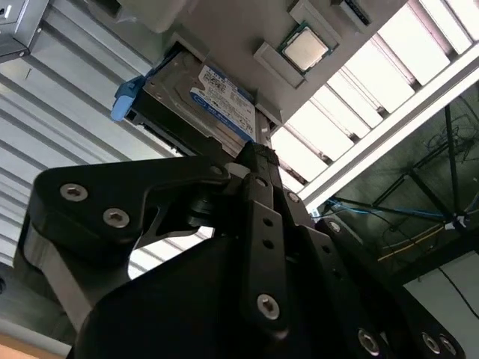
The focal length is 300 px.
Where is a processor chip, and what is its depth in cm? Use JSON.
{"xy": [306, 46], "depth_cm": 27.3}
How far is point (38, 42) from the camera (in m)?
0.293
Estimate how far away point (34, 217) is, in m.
0.071
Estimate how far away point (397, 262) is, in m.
1.542
